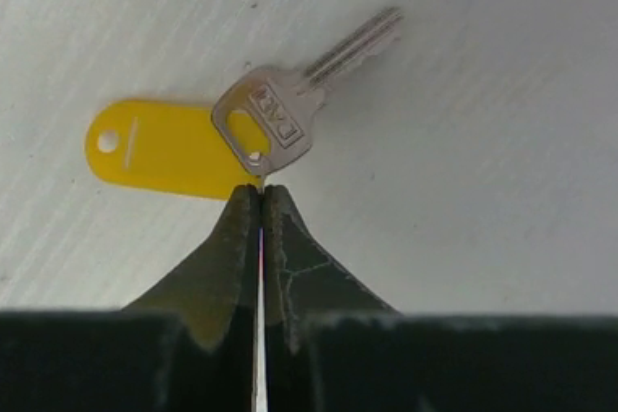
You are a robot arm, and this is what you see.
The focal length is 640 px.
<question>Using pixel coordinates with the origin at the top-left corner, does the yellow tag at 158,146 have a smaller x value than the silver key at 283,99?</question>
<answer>Yes</answer>
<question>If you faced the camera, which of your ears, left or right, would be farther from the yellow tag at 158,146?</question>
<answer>Left</answer>
